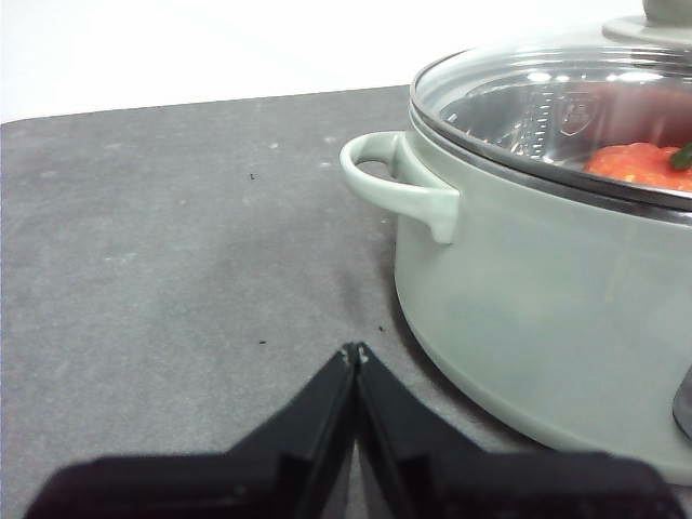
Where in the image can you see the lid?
(563, 102)

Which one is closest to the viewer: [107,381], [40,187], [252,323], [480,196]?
[480,196]

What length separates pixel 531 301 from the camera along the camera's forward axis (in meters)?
0.18

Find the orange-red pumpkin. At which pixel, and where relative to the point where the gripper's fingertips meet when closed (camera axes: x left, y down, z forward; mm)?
[638,163], offset (-145, -76, 120)

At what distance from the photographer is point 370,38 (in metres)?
0.74

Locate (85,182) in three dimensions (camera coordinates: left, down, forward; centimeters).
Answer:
(27.4, -8.0, 50.4)

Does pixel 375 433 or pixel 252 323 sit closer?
pixel 375 433

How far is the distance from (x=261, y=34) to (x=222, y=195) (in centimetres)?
34.5

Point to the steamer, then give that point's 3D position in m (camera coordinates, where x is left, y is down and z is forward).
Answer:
(542, 291), at (-0.069, 0.011, 0.180)

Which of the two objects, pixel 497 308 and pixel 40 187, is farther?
pixel 40 187

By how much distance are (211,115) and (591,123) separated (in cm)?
50.7

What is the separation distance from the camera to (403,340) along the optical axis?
0.995ft

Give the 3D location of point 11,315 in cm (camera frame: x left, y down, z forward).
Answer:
(23.0, 3.7, 33.1)

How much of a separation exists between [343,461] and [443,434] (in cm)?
3.4

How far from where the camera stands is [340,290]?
346mm

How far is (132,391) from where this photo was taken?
274mm

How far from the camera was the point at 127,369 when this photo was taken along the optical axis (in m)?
0.29

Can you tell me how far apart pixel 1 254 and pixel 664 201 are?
0.45 meters

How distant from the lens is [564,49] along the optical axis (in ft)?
1.04

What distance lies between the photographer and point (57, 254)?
39.2 cm
